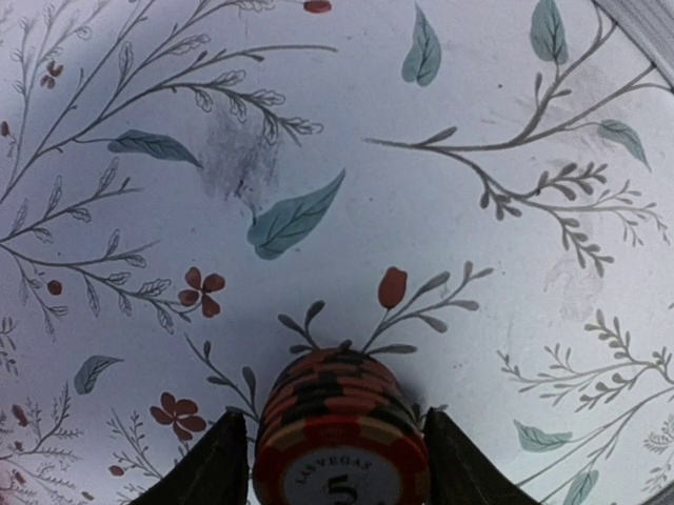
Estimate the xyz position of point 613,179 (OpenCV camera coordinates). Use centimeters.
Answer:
(8.9, -2.2, 8.9)

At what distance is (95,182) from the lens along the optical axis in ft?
0.321

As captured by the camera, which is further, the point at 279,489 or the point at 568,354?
the point at 568,354

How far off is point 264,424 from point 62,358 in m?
0.093

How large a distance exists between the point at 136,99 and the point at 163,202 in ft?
0.116

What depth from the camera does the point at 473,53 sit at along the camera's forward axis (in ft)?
0.289

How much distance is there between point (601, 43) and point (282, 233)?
0.124m

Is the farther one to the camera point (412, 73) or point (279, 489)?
point (412, 73)

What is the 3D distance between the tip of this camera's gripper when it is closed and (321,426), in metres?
0.034

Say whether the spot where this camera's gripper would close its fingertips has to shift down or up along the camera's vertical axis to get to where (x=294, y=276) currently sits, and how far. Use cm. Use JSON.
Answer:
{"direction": "up", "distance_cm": 4.4}

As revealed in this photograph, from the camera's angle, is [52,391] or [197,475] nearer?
[197,475]

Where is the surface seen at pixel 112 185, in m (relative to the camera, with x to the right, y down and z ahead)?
(-0.070, -0.020, 0.098)

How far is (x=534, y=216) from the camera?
0.092m

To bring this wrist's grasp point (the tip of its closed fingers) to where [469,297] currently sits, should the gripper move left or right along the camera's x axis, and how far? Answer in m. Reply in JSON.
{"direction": "right", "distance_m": 0.037}

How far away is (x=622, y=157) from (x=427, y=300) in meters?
0.081

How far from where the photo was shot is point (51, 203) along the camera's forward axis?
0.100 meters

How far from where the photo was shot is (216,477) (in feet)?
0.222

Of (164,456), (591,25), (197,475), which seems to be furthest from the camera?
(164,456)

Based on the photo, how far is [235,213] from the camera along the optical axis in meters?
0.096

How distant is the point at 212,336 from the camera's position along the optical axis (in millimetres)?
100

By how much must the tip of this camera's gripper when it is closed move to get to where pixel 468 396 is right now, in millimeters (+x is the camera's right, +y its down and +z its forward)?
(40, -7, 4)

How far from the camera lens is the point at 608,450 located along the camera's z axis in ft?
0.318

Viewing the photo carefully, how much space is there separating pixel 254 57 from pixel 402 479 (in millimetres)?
114

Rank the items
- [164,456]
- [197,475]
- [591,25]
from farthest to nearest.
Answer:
[164,456], [591,25], [197,475]

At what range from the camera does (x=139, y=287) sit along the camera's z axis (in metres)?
0.100

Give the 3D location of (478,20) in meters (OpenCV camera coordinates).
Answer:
(0.043, -0.068, 0.087)
